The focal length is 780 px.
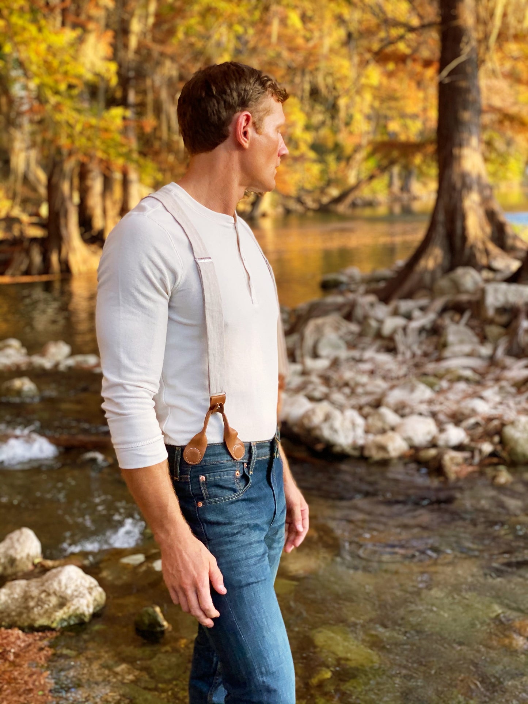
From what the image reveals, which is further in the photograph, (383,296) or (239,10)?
(239,10)

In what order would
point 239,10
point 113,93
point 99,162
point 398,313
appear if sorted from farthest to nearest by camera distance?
point 113,93 > point 99,162 > point 239,10 > point 398,313

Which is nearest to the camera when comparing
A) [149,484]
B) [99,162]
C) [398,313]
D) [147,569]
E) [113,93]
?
[149,484]

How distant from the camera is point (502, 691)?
265 centimetres

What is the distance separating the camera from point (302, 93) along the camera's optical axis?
21.9 meters

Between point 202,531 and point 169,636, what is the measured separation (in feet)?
5.31

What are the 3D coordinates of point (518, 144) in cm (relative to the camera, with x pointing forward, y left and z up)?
(1534, -499, 407)

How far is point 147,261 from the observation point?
5.05ft

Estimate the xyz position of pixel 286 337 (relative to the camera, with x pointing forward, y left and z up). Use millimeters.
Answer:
(9016, -257, 169)

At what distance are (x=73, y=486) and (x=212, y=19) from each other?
12.3 m

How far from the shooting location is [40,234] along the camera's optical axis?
2038 cm

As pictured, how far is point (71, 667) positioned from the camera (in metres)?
2.84

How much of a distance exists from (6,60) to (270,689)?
555 inches

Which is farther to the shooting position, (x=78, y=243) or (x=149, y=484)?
(x=78, y=243)

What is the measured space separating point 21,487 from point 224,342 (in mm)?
3609

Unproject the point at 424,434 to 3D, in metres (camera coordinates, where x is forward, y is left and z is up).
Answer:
(5.43, -1.11, -0.57)

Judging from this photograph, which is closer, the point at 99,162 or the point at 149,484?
the point at 149,484

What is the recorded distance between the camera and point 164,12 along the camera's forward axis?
16703 millimetres

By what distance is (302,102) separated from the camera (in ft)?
77.8

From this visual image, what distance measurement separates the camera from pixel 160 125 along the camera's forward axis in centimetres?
1916

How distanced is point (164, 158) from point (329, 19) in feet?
19.7

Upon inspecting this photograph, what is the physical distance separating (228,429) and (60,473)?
148 inches

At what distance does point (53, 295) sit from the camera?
13.9m
